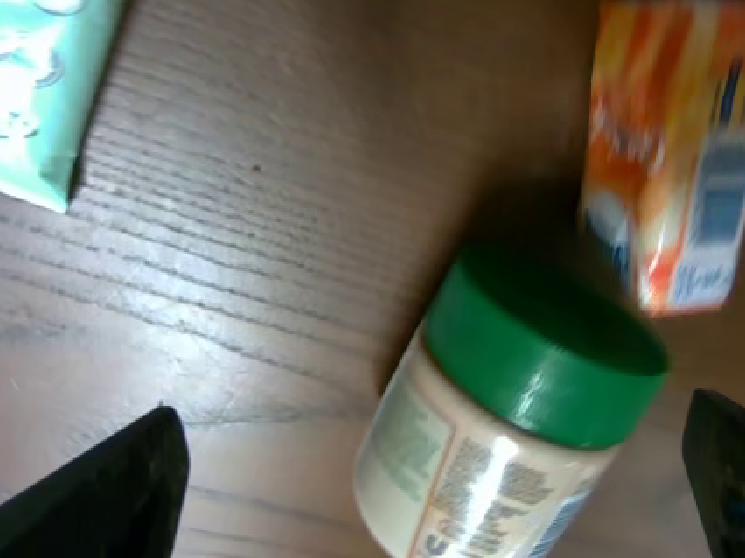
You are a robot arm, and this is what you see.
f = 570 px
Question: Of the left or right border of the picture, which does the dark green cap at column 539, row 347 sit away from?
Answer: left

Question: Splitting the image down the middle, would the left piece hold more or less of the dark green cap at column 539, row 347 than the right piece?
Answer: less

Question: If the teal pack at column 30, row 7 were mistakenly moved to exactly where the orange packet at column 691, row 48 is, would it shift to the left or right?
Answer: right

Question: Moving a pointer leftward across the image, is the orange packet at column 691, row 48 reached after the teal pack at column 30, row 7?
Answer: no

